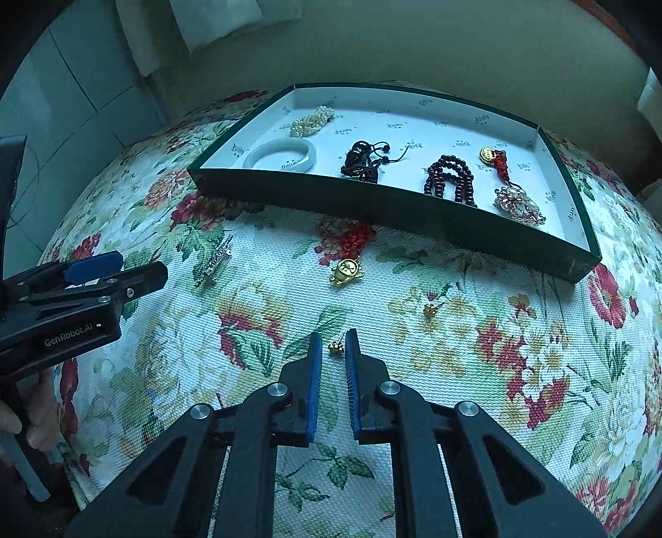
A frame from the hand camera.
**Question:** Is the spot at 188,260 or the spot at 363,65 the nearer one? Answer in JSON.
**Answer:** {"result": "spot at 188,260"}

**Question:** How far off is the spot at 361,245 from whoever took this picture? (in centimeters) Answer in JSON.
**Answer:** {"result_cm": 15.4}

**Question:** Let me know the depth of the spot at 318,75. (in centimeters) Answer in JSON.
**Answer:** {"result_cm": 41.1}

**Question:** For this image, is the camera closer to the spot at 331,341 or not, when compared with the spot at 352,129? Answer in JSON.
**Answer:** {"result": true}

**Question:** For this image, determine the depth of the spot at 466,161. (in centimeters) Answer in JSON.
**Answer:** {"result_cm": 19.8}

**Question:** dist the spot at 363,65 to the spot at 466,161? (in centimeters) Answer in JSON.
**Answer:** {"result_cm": 37.2}

